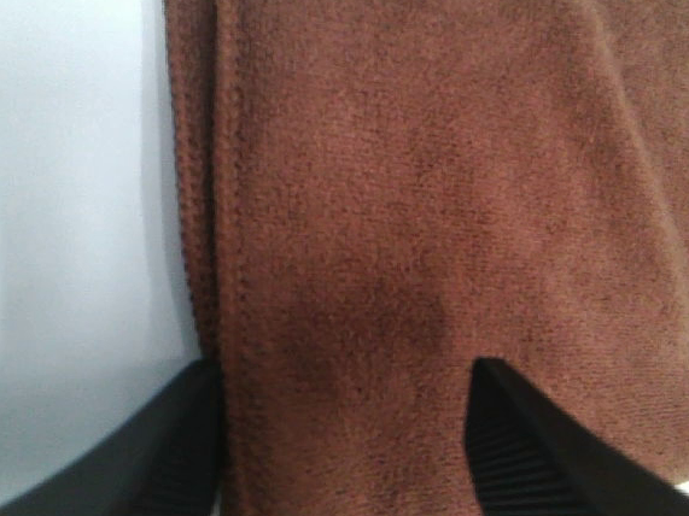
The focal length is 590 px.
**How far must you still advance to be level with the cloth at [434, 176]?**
Roughly 4.3 centimeters.

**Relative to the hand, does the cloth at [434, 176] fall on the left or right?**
right

